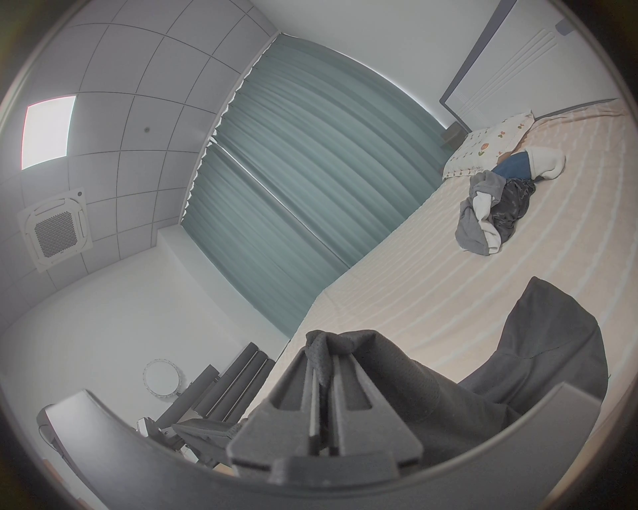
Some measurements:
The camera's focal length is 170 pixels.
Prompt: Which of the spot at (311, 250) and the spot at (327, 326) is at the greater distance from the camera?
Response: spot at (311, 250)

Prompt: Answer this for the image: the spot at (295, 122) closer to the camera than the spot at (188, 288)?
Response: yes

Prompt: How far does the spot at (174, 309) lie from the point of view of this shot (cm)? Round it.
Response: 204

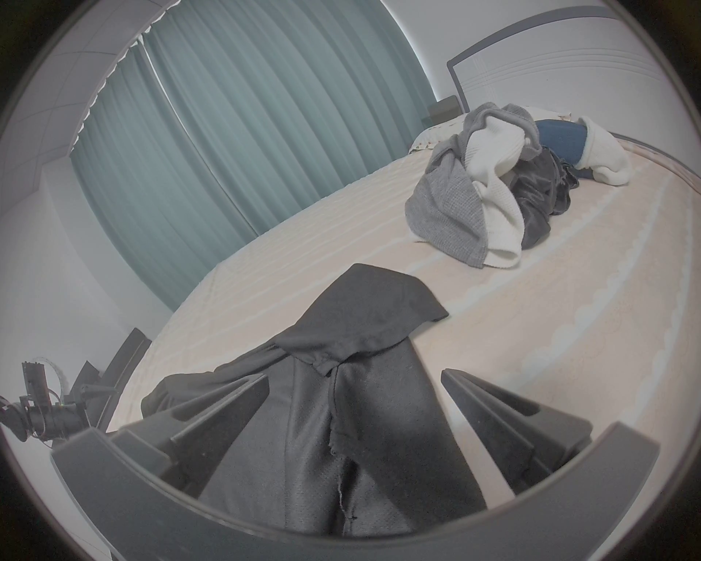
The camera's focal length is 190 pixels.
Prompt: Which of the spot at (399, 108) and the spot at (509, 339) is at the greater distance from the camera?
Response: spot at (399, 108)

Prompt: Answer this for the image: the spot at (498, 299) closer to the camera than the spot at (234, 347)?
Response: yes

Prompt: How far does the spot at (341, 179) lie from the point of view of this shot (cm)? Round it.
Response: 127

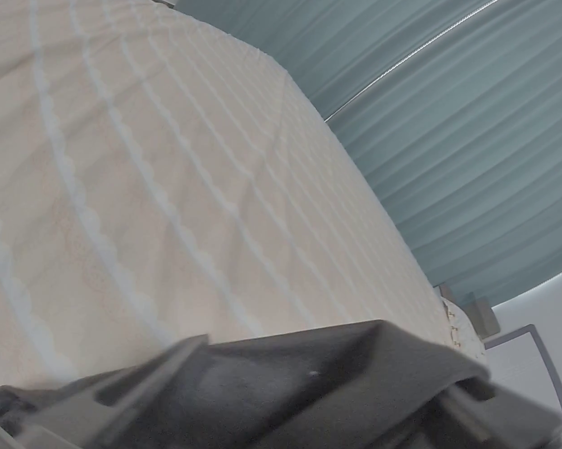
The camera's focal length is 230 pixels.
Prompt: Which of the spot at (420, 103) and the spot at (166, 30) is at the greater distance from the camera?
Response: spot at (420, 103)

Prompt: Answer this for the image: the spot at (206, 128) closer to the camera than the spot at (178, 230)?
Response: no

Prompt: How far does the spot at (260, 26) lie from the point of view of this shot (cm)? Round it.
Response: 126

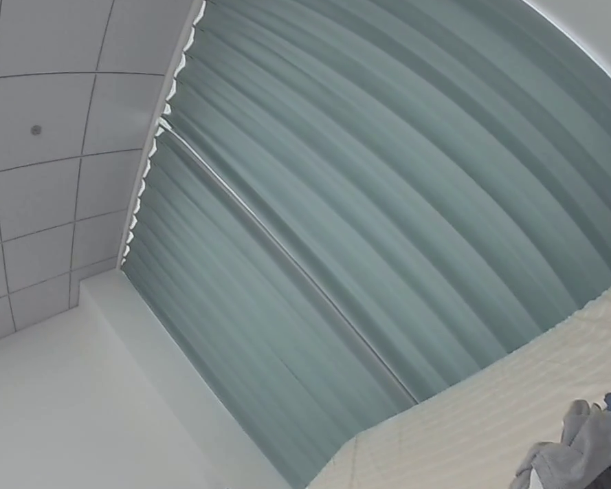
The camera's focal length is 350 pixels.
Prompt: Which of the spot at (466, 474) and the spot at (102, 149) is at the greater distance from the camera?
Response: spot at (102, 149)

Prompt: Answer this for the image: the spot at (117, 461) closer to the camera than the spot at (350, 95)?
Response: no

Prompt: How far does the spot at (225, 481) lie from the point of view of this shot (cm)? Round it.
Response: 242

